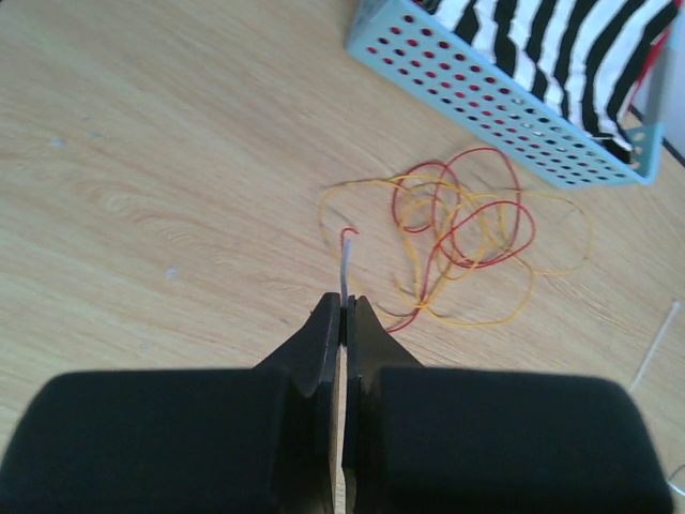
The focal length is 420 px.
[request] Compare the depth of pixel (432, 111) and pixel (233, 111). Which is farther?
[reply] pixel (432, 111)
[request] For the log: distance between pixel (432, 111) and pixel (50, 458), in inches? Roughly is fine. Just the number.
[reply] 15
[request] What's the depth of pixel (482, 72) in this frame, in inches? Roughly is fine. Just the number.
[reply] 11
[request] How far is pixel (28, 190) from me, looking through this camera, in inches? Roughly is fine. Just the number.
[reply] 9
